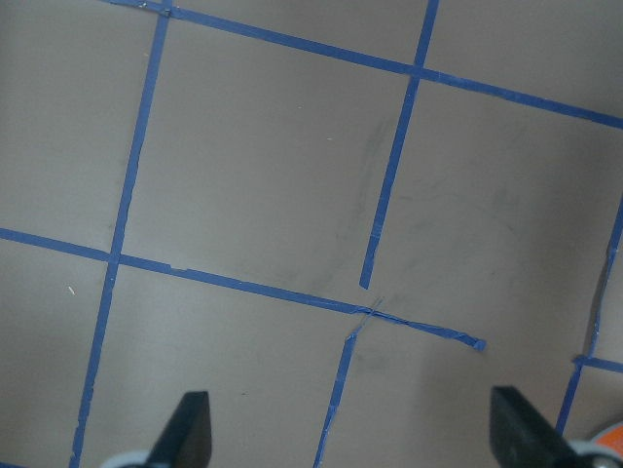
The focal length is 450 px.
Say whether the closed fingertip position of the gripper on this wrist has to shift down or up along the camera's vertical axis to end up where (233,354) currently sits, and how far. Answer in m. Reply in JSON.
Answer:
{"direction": "down", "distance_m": 0.061}

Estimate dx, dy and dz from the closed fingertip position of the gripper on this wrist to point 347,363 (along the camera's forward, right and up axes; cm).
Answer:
(29.6, 2.2, -7.1)

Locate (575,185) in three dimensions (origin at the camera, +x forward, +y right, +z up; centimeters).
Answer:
(44.5, 25.9, 4.9)

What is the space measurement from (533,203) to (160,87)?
37.7 cm

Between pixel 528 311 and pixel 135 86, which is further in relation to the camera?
pixel 528 311

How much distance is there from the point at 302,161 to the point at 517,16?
0.804ft

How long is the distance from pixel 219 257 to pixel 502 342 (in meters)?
0.297

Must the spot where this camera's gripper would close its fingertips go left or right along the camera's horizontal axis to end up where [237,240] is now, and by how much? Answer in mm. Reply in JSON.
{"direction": "left", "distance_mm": 86}

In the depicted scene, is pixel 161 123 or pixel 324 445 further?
pixel 324 445

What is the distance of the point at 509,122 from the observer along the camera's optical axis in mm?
436

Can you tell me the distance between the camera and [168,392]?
1.489 ft

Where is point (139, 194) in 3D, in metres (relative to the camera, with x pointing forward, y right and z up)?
(0.434, -0.166, 0.039)

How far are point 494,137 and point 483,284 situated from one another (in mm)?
144

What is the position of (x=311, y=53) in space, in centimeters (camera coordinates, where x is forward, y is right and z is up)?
(42.5, -0.1, 17.1)

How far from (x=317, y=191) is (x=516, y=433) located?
331 millimetres

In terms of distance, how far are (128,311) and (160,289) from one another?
38 millimetres

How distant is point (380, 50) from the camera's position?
426 mm

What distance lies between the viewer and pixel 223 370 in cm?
45.3

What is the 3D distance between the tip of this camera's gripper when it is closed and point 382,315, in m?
0.298

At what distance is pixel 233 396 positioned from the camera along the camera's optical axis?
45.6 cm

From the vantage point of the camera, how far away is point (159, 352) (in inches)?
17.70

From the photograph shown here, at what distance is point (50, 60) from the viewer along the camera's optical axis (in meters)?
0.419

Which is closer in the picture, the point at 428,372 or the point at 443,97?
the point at 443,97

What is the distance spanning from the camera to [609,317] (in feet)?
1.507

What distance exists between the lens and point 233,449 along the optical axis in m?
0.462
